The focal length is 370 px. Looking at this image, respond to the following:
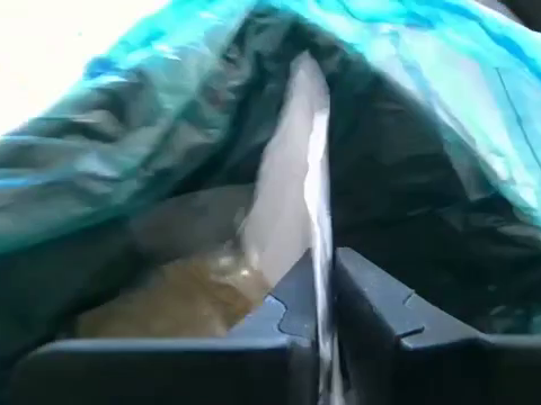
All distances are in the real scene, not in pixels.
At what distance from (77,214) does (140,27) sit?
0.07 m

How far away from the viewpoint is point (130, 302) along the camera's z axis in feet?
0.75

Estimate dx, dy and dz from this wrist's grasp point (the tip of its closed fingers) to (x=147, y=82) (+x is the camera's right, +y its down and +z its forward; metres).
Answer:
(-0.057, -0.056, 0.008)

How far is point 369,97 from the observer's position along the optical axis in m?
0.16

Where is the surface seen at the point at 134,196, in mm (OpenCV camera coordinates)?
(-42, -2, 118)

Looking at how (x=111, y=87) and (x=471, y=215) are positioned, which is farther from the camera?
(x=471, y=215)

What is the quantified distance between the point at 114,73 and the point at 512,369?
120 mm

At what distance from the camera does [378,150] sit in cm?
16.6

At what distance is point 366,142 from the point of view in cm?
16.7

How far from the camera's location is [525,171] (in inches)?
5.60

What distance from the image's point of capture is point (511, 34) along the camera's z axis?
0.435 feet

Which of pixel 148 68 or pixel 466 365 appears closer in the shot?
pixel 466 365

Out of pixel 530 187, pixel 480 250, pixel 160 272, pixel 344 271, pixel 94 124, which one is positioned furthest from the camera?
pixel 160 272

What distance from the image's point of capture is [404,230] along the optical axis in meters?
0.19

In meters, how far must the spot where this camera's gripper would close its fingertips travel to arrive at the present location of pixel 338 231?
0.11

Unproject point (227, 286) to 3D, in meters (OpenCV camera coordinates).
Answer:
(-0.027, 0.055, 0.240)

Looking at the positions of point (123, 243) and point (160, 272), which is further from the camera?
point (160, 272)

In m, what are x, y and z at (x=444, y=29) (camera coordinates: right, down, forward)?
(0.071, -0.071, 0.142)

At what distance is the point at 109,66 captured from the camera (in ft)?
0.39

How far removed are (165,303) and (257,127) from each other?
0.13 metres

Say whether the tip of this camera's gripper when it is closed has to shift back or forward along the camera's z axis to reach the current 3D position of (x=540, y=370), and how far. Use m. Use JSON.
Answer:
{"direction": "back", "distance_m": 0.076}

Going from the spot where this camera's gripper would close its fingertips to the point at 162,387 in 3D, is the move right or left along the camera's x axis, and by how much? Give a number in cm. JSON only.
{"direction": "left", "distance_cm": 2.9}

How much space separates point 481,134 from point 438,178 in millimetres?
25

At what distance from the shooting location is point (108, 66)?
0.12m

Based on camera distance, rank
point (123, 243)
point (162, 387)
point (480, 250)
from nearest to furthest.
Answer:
point (162, 387) → point (480, 250) → point (123, 243)

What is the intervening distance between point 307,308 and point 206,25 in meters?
0.11

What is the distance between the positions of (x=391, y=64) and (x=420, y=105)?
0.069 ft
